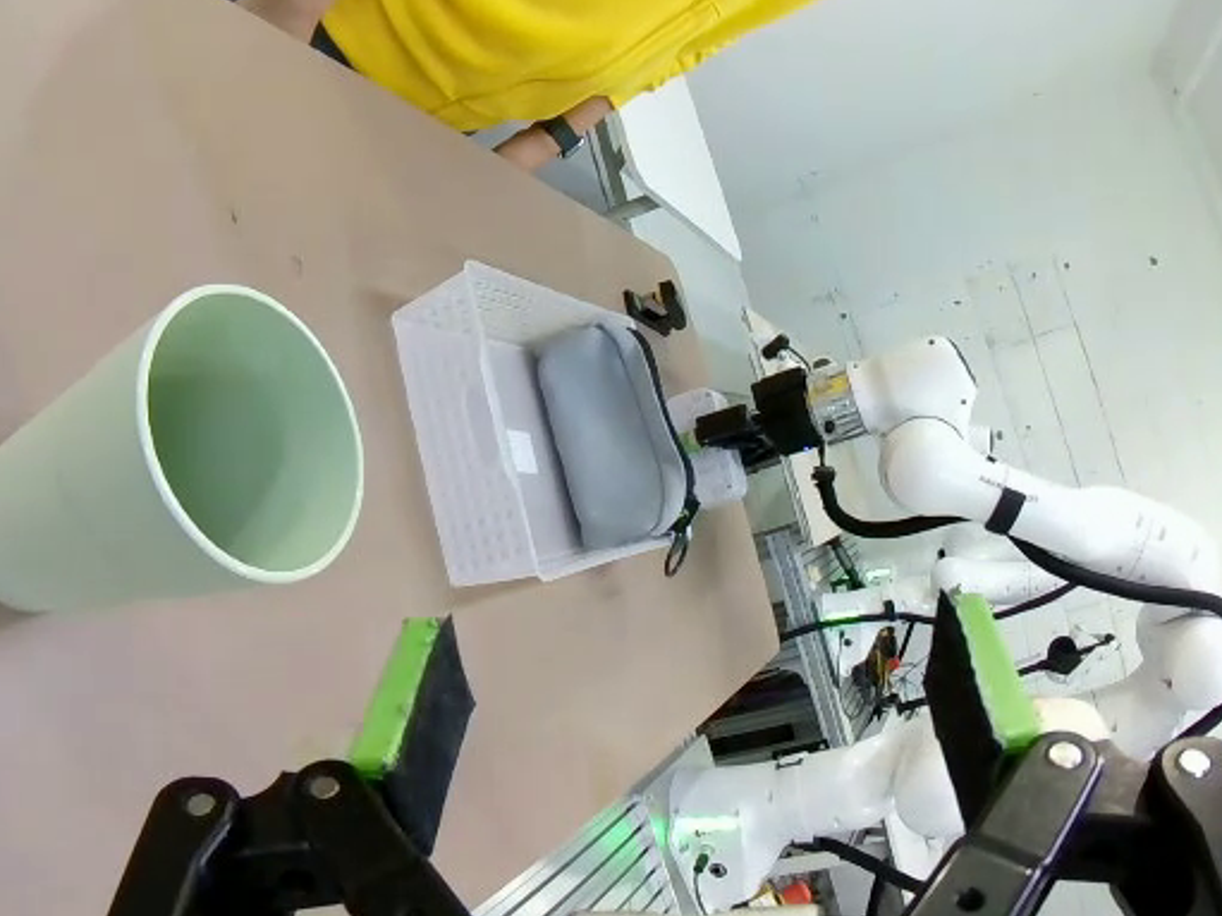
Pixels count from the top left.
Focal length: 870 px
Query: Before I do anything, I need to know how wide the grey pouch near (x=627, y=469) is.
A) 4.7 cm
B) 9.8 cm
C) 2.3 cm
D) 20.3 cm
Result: B
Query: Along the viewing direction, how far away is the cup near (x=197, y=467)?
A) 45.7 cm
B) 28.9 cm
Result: B
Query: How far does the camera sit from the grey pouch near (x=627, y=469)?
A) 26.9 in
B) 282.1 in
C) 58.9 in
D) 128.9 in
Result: A
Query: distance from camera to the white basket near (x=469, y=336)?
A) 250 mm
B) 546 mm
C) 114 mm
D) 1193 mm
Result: B
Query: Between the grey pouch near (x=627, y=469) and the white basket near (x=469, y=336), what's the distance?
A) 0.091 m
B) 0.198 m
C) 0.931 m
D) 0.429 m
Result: B
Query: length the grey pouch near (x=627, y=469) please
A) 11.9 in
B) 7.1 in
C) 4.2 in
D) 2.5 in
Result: B
